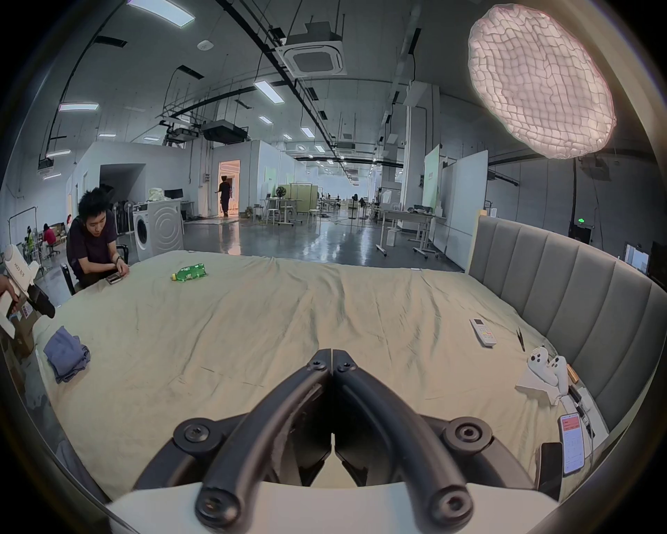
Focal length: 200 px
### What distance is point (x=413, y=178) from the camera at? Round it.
Its depth is about 5.2 m.

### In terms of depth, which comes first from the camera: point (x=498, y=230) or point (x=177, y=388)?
Point (x=177, y=388) is in front.

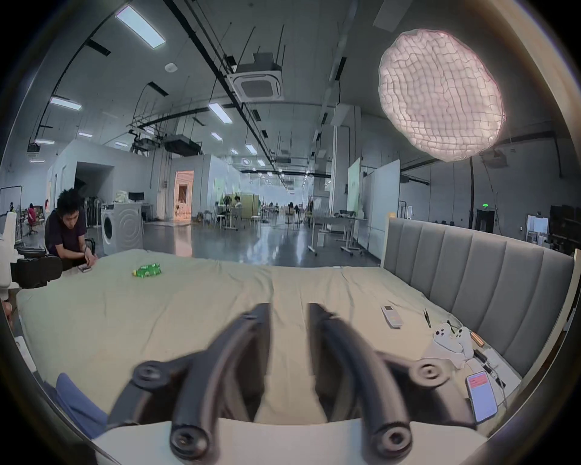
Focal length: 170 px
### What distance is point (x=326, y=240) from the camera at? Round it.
Its depth is about 4.7 m.

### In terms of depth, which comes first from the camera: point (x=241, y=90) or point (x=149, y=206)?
Point (x=241, y=90) is in front.

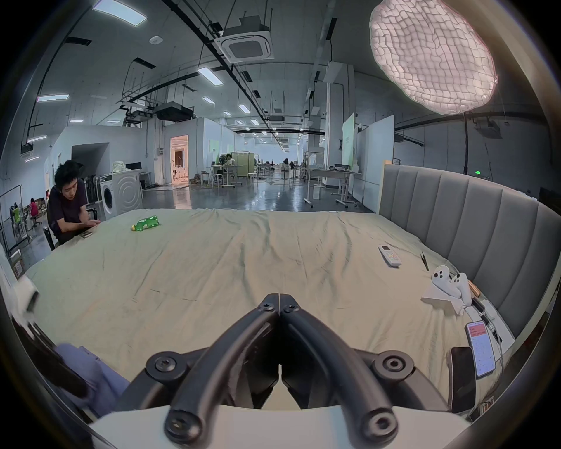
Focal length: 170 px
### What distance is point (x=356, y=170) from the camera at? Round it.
Its depth is about 3.3 m.

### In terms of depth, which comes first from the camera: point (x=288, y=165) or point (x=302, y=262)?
Point (x=302, y=262) is in front.

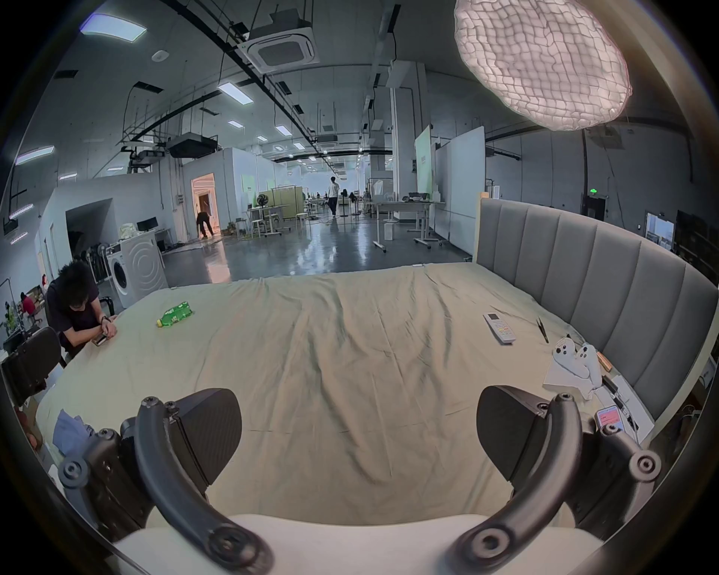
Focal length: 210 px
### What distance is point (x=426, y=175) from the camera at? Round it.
Its depth is about 3.5 m.

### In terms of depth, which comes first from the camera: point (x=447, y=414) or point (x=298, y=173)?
Point (x=447, y=414) is in front.

